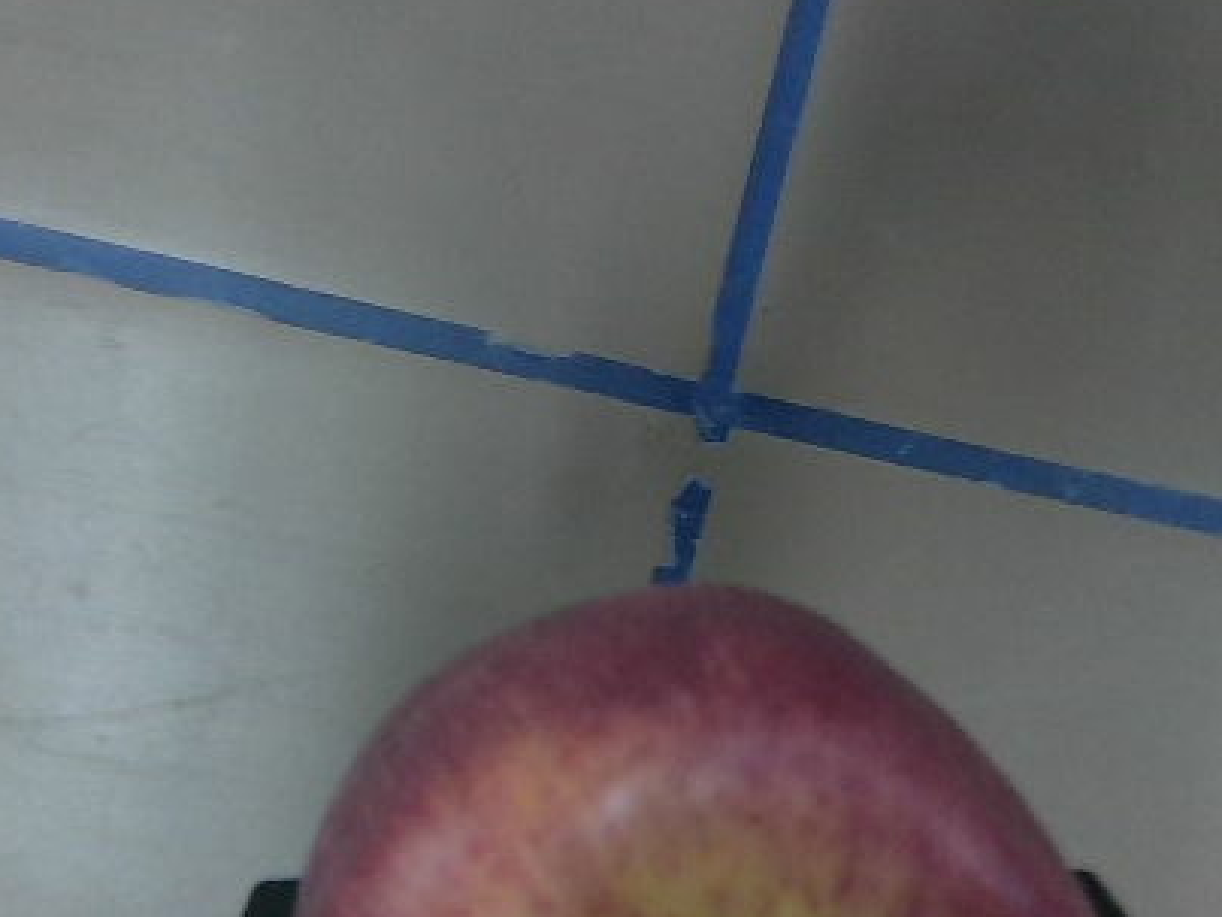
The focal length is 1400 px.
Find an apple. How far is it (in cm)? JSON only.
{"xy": [666, 873], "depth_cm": 11.3}
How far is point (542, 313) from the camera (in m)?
0.372
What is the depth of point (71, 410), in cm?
36.4
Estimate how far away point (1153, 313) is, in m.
0.387
